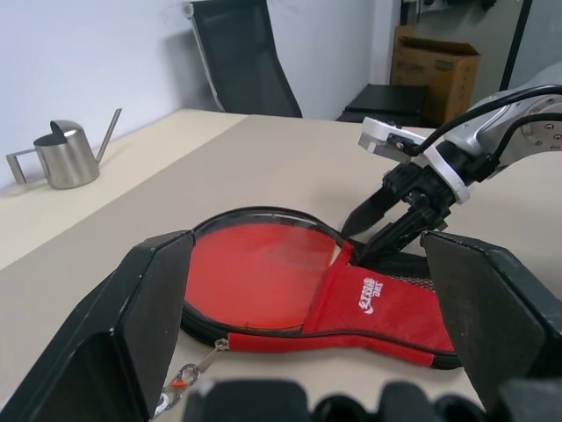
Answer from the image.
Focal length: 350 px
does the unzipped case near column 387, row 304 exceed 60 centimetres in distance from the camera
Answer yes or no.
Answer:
no
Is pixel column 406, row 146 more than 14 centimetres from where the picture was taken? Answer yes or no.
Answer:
yes
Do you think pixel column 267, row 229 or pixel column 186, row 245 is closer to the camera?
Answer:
pixel column 186, row 245
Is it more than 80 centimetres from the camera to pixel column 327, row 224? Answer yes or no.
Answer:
no
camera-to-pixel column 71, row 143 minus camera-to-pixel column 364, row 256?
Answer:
19.8 centimetres
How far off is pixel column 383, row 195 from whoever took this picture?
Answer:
35.3 centimetres
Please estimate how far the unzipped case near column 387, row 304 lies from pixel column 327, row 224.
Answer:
14.5 centimetres
